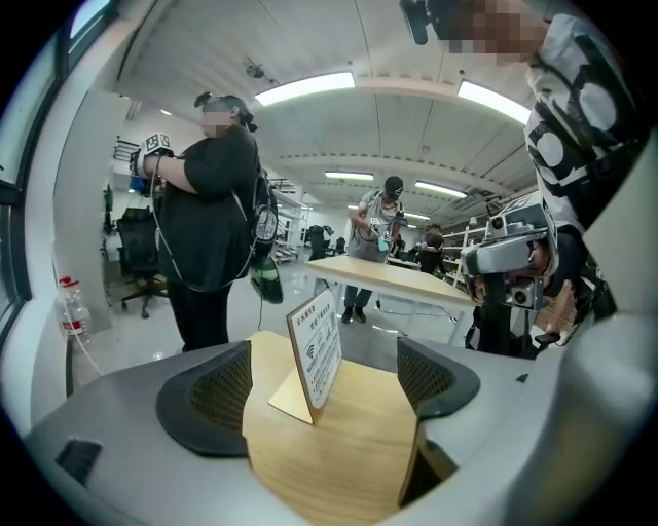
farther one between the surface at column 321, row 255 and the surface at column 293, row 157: The surface at column 293, row 157.
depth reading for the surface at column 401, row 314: 2.22 meters.
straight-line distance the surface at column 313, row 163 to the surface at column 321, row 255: 2.39 meters.
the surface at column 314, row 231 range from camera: 3.01 meters.
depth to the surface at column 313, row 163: 3.39 meters.
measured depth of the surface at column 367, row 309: 2.23 meters.
